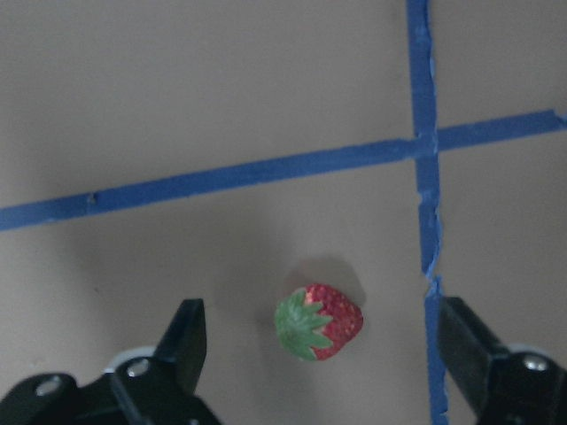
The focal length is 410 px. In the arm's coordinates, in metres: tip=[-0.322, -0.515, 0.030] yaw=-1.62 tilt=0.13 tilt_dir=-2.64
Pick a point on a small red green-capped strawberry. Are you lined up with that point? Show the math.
Small red green-capped strawberry: pixel (317, 319)
Where the gripper would land: (313, 277)
Error right in the image ≈ 0.000 m
Error up in the image ≈ -0.013 m
Image right, in the arm's axes = (cos(yaw), sin(yaw)) = (cos(-1.62), sin(-1.62)) = (-0.049, -0.999)
Image up, in the arm's axes = (-sin(yaw), cos(yaw)) = (0.999, -0.049)
Move = error right × image right + error up × image up = 0.000 × (-0.049, -0.999) + (-0.013) × (0.999, -0.049) = (-0.013, 0.001) m
New position = tip + move = (-0.322, -0.515) + (-0.013, 0.001) = (-0.335, -0.514) m
Length of the move = √((-0.013)² + 0.001²) = 0.013 m
Lined up (within 0.02 m)? 0.013 < 0.02, so yes
